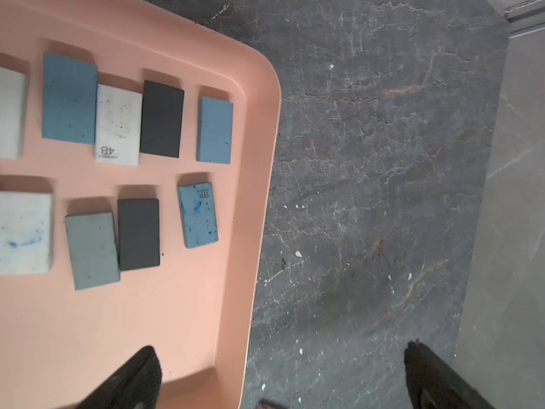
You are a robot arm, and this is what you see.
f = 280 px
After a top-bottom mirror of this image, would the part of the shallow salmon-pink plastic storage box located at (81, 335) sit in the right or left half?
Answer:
Left.
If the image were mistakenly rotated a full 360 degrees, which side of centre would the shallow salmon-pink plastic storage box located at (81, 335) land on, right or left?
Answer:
Left.
